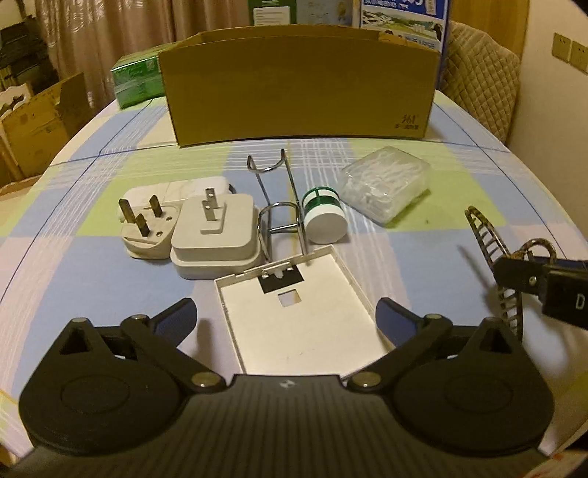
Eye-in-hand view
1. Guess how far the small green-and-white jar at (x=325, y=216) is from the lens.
Roughly 19.0 centimetres.
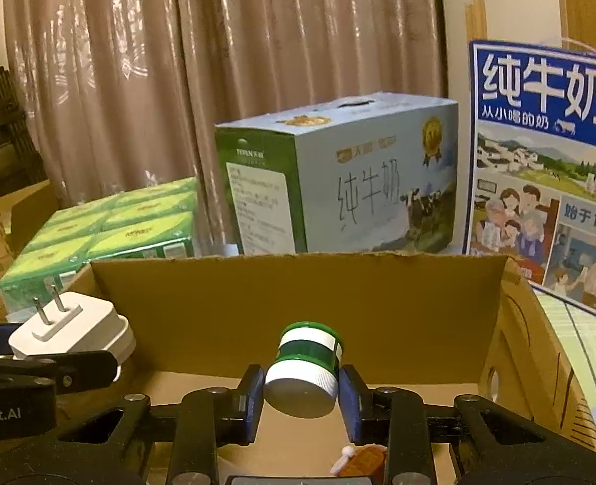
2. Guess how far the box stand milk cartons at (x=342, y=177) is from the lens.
Roughly 31.9 centimetres.
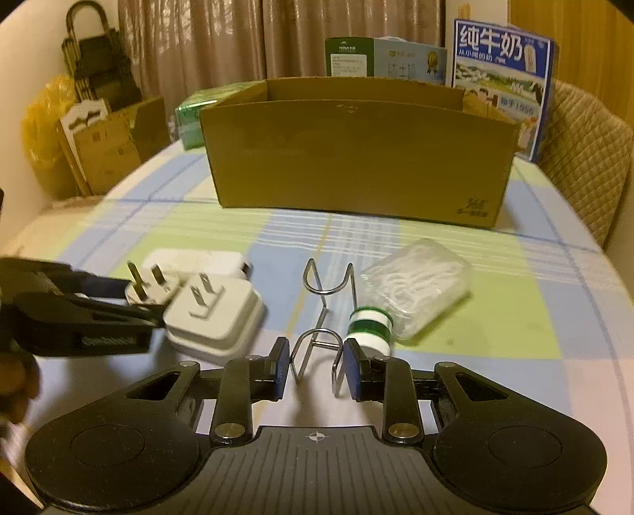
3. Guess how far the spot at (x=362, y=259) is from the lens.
Roughly 27.3 centimetres.
